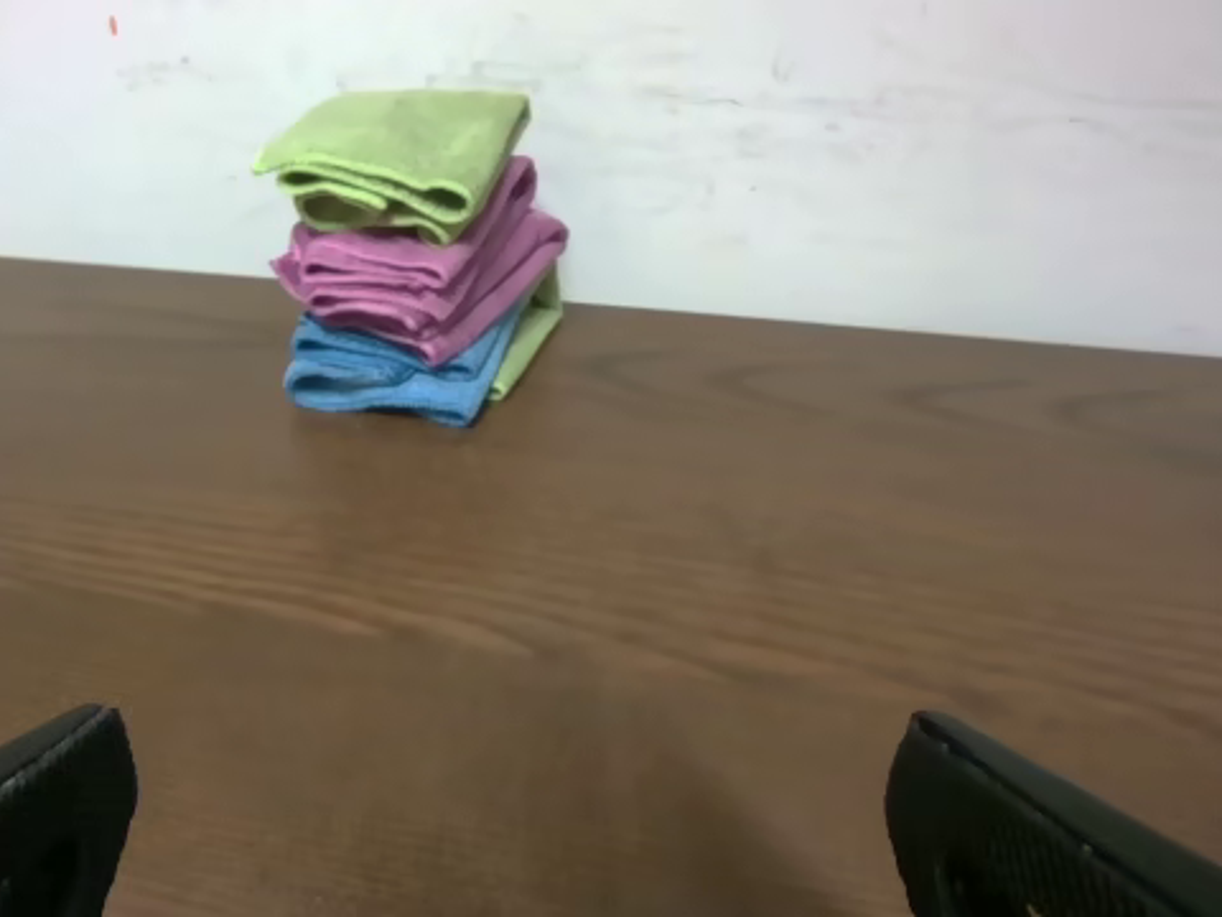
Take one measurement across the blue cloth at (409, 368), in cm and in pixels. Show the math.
Physical size: about 12.3 cm
Edge pixels: (285, 376), (501, 363)
Apparent size = sqrt((501 - 285)^2 + (376 - 363)^2) = 216 px
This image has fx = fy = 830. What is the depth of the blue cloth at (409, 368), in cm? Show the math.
Depth = focal length * physical size / apparent size = 830 * 12.3 / 216 = 47.3 cm
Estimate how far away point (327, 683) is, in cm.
31.3
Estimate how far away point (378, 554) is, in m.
0.376
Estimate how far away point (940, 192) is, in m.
0.568
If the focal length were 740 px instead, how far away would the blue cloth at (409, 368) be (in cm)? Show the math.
Depth = focal length * physical size / apparent size = 740 * 12.3 / 216 = 42.1 cm
